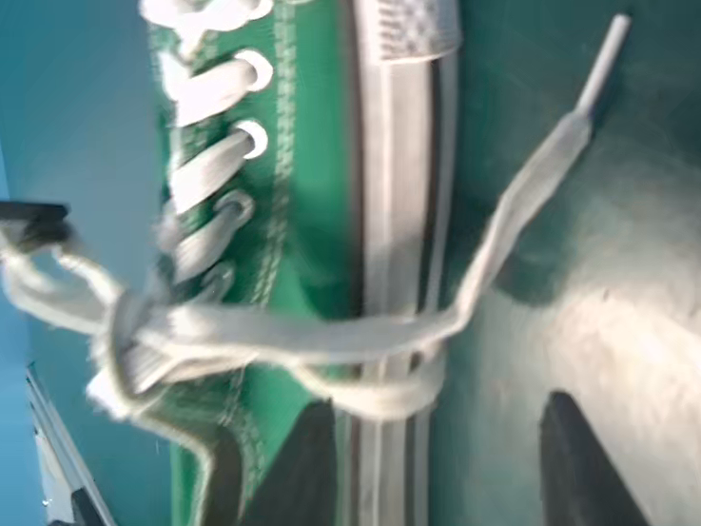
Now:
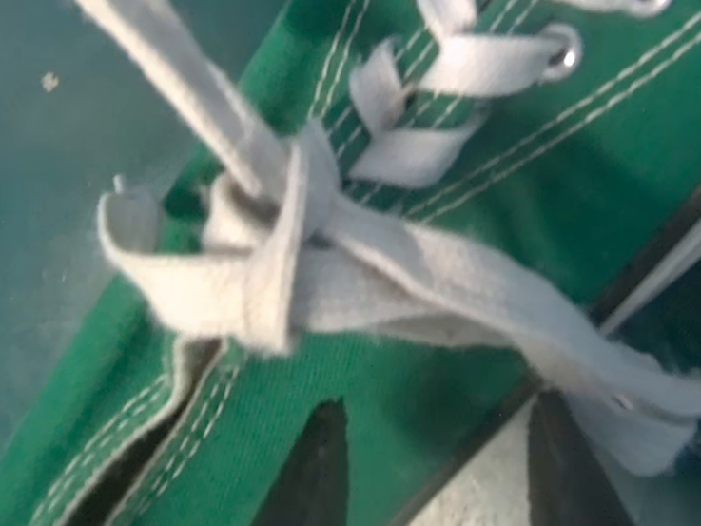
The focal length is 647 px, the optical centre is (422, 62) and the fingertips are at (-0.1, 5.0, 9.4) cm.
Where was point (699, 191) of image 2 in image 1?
[349, 173]
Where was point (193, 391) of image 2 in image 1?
[223, 439]
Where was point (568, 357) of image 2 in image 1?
[263, 354]
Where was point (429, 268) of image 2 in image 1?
[175, 335]
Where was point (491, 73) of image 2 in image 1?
[202, 182]
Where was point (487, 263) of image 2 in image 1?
[205, 316]
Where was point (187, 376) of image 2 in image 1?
[207, 449]
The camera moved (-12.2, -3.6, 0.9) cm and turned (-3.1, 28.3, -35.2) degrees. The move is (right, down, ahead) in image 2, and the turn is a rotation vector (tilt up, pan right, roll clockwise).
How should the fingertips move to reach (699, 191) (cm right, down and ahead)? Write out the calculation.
Same point in image 1: (349, 173)
Lens distortion: small
Without the rotation = (349, 173) rotated by (3.1, -28.3, 35.2) degrees = (-58, -28)
Parallax in x = -58 − 699 = -757 px
Pixels from centre = -58 − 422 = -480 px
Depth = (focal length × move right − pixels from centre × move ahead) ÷ parallax = (647 × (-12.2) − (-480) × 0.9) ÷ (-757) = (-7893.4 − (-432)) ÷ (-757) = -7461.4 ÷ (-757) = 9.9 cm
Right of the camera ≈ 4.2 cm
Down from the camera ≈ 1.8 cm
Offset = (right, down, depth) − fingertips = (4.2, 1.8, 9.9) − (-0.1, 5.0, 9.4) = (4.3, -3.2, 0.5) cm
Between the fingers? no
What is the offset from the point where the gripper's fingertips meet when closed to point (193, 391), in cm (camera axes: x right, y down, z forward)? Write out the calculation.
Same point in image 1: (223, 439)
Lens distortion: small
Without the rotation = (223, 439) rotated by (3.1, -28.3, 35.2) degrees = (-497, 174)
Parallax in x = -497 − 193 = -690 px
Pixels from centre = -497 − 422 = -919 px
Depth = (focal length × move right − pixels from centre × move ahead) ÷ parallax = (647 × (-12.2) − (-919) × 0.9) ÷ (-690) = (-7893.4 − (-827.1)) ÷ (-690) = -7066.3 ÷ (-690) = 10.2 cm
Right of the camera ≈ -3.6 cm
Down from the camera ≈ 4.9 cm
Offset = (right, down, depth) − fingertips = (-3.6, 4.9, 10.2) − (-0.1, 5.0, 9.4) = (-3.5, -0.1, 0.8) cm
Between the fingers? maybe
